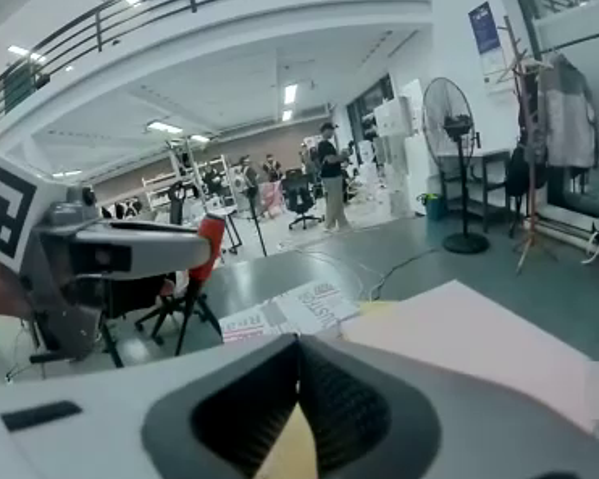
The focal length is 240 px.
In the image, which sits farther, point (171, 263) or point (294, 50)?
point (294, 50)

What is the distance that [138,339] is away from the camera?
1949 mm

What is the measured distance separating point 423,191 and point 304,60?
2645mm

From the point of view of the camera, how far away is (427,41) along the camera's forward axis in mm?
2223

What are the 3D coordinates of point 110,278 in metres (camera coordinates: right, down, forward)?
(-0.137, 0.030, 0.152)

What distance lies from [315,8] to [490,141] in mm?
2257

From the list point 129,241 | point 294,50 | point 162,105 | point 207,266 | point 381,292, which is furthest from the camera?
point 162,105

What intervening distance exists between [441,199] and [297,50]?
275.5 cm

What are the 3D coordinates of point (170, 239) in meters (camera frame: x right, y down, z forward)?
(-0.096, 0.001, 0.170)

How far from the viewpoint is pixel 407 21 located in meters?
1.973

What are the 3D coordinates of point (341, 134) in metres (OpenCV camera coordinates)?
(0.872, -2.172, 4.723)

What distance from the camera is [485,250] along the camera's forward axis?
5.751 feet

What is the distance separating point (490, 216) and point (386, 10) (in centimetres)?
255.8

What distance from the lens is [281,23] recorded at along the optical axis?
190.7 cm

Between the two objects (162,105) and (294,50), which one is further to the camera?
(162,105)

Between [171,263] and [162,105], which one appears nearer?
[171,263]

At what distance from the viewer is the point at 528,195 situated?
5.475ft

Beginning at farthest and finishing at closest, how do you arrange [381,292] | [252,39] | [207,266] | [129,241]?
[252,39], [381,292], [207,266], [129,241]

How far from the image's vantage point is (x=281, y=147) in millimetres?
4705

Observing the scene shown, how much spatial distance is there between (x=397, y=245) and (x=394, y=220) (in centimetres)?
85.8

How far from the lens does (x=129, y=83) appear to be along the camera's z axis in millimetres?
1955

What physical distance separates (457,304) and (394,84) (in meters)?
4.125

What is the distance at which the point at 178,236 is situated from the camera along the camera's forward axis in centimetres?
17.5
